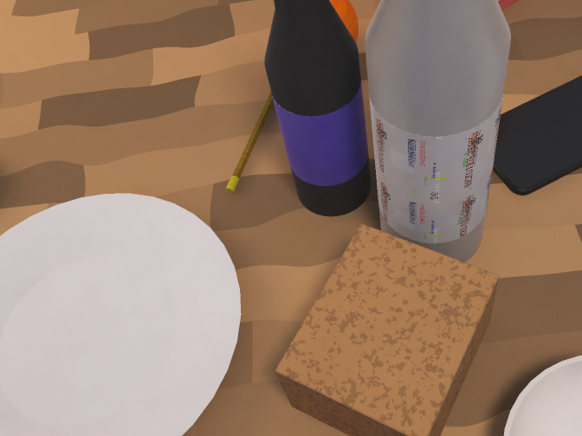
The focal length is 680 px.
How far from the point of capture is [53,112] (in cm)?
63.9

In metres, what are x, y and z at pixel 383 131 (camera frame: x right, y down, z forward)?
(0.053, -0.050, 0.385)

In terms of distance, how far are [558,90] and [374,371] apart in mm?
309

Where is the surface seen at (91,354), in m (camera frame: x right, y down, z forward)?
(-0.141, 0.096, 0.488)

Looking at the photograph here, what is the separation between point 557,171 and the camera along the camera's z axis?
0.51 metres

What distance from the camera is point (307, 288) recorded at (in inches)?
19.46

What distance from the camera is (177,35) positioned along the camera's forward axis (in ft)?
2.21

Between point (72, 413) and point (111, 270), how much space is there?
11.0cm

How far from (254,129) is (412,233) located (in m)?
0.19

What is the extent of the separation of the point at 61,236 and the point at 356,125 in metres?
0.25

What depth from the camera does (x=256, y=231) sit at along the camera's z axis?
52.9 centimetres

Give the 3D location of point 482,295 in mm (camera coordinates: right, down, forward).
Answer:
(114, 46, 399)

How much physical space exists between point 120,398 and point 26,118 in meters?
0.30

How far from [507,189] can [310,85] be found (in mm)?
195

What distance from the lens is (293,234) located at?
0.52 metres

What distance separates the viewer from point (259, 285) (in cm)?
50.2

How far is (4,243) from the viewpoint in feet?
1.77

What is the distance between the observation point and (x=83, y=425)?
1.506 ft
